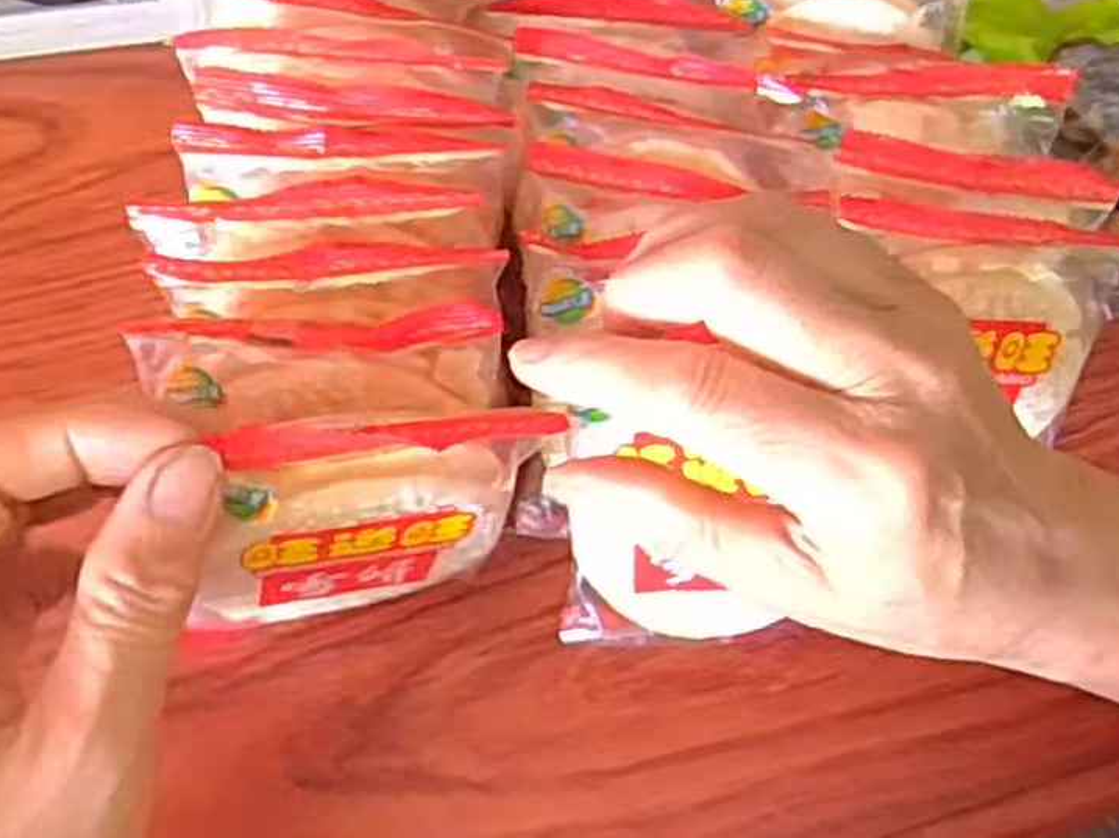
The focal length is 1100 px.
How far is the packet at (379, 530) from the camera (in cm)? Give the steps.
Edge pixels: (212, 446), (567, 424)
Actual size: about 8.6 cm
Size in the image = sqrt((567 - 212)^2 + (446 - 424)^2) = 356 px
Depth = focal length * actual size / size in the image = 1100 * 8.6 / 356 = 26.6 cm
